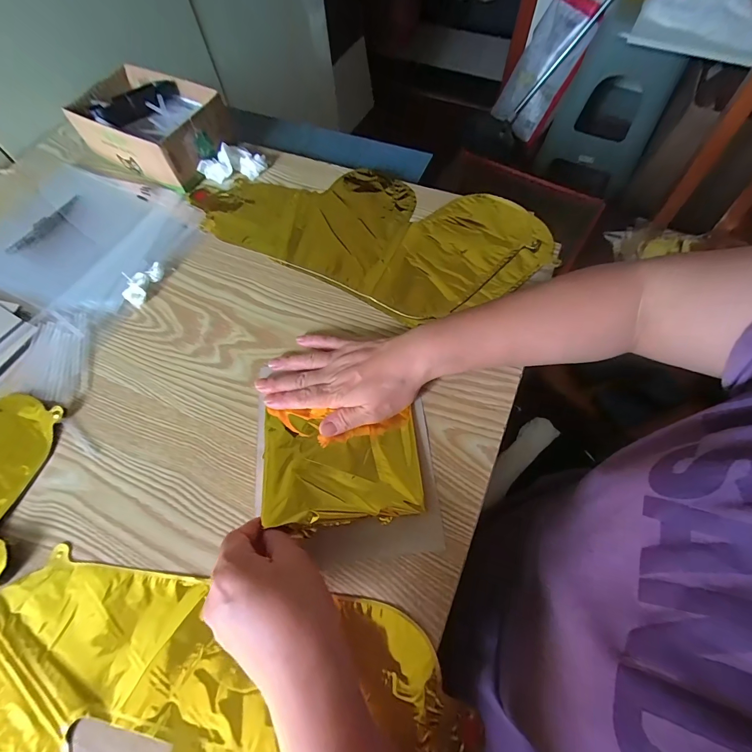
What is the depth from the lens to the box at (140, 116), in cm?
52.3
